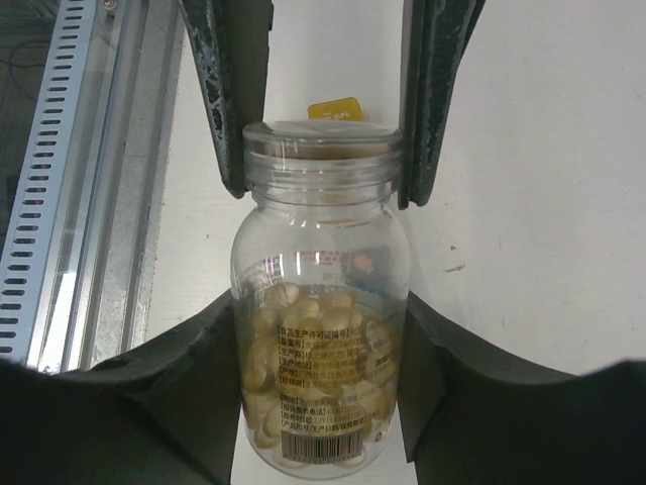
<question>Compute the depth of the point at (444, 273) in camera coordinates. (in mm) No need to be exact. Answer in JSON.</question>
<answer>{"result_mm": 295}</answer>
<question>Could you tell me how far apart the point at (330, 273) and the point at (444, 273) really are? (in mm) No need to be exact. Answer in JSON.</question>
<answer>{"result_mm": 220}</answer>
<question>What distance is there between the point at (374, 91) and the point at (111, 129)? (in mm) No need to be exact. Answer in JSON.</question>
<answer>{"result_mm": 234}</answer>
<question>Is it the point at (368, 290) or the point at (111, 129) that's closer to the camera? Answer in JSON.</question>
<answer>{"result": "point at (368, 290)"}</answer>
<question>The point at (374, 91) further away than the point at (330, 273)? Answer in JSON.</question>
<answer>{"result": true}</answer>
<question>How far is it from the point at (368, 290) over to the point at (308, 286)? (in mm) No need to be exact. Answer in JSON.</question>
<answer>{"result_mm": 15}</answer>
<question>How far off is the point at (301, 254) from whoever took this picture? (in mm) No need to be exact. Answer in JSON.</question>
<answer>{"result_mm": 96}</answer>
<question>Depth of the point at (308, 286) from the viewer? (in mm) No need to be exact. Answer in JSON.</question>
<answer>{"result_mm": 96}</answer>
